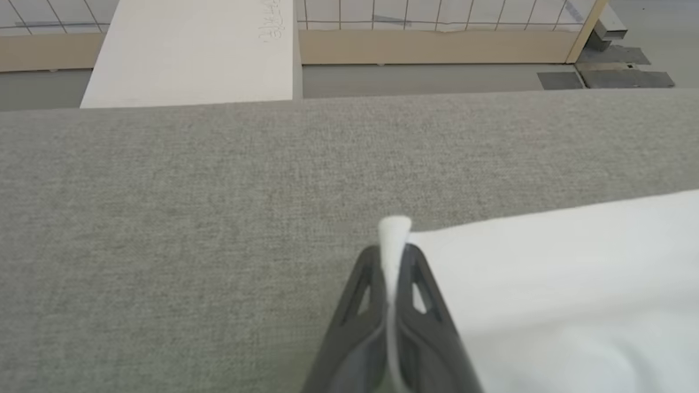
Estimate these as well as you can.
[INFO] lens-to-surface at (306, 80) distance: 71 cm.
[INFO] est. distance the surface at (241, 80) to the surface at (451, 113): 38 cm.
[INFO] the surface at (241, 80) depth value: 50 cm.
